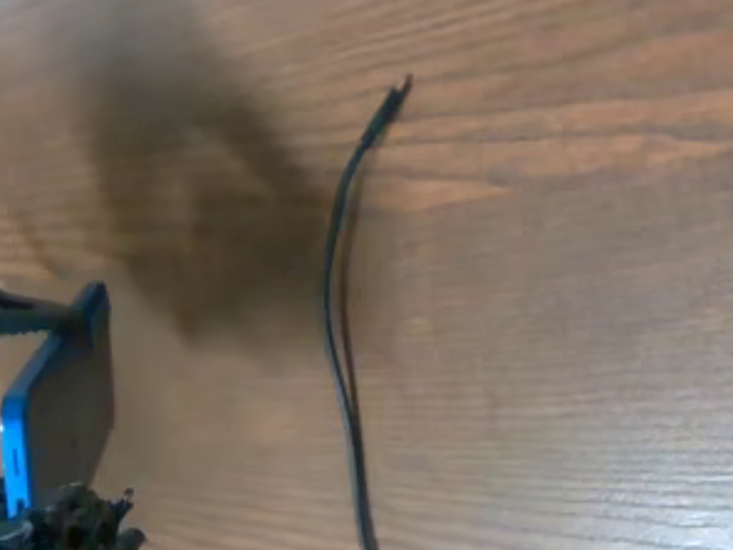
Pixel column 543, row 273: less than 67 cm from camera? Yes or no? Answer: yes
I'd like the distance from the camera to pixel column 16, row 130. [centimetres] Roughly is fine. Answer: approximately 60 cm
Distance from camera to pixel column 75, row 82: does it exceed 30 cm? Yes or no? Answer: yes
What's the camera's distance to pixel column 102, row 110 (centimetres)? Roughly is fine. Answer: approximately 54 cm
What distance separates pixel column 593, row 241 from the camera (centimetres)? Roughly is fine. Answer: approximately 32 cm
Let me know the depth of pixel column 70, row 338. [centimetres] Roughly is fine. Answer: approximately 34 cm
